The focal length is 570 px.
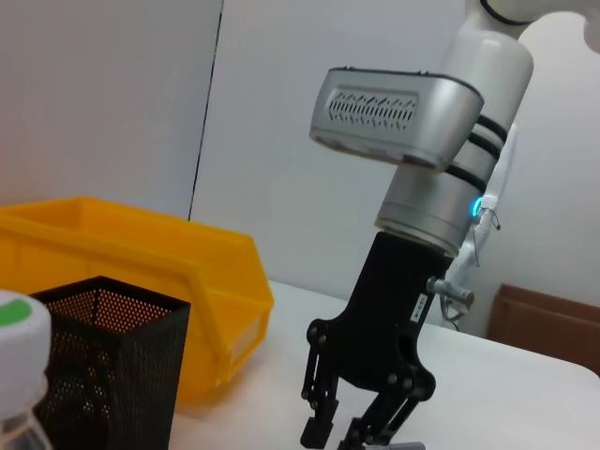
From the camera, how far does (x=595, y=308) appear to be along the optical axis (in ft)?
8.72

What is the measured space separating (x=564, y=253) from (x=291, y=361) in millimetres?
2503

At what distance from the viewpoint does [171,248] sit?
56.1cm

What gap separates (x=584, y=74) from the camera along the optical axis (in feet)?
8.47

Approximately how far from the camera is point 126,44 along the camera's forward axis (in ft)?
2.12

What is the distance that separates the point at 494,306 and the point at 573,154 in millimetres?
786

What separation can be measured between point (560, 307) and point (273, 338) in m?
2.37

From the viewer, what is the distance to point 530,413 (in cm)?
56.3

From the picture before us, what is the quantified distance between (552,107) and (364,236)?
7.166 ft

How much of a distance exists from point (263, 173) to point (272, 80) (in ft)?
0.45

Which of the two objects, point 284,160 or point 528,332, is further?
point 528,332

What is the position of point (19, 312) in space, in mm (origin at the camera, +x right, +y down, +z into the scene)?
(-60, 19, 125)

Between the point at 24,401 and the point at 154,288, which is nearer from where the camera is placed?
the point at 24,401

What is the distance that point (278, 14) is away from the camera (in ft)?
2.69

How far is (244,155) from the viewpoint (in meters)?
0.86

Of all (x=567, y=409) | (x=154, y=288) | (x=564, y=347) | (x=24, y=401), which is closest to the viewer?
(x=24, y=401)

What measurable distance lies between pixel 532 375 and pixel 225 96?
0.56 meters

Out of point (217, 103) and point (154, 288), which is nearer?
point (154, 288)

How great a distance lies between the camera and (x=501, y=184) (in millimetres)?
2297

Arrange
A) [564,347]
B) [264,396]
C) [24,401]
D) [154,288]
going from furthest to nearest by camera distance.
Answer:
[564,347] → [264,396] → [154,288] → [24,401]

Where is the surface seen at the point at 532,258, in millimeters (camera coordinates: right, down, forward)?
(1148, 148, 2766)

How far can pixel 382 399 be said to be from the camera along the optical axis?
1.112 ft

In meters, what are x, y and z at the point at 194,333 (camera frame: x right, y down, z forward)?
(-0.074, 0.079, 0.426)
